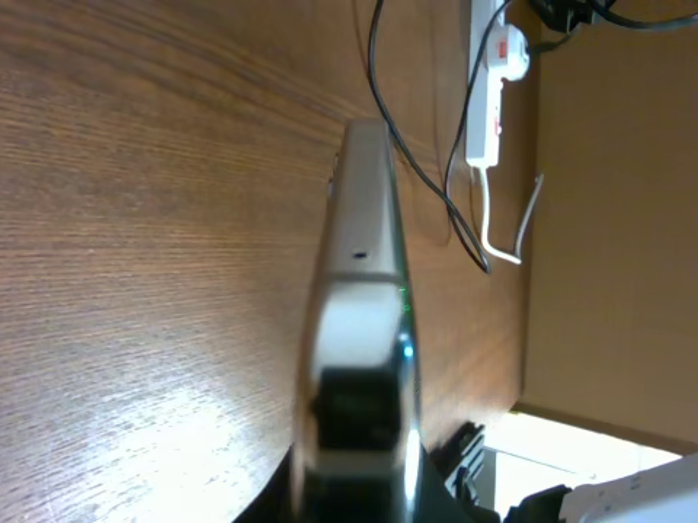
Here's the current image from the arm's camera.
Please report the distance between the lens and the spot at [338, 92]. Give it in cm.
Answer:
33.4 centimeters.
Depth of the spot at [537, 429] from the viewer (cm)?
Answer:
88.8 centimeters.
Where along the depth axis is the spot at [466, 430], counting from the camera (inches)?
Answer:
24.4 inches.
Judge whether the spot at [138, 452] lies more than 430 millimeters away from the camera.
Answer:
No.
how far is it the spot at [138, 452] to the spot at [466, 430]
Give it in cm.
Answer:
49.2 centimeters.
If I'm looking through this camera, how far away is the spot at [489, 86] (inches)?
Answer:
21.3 inches.
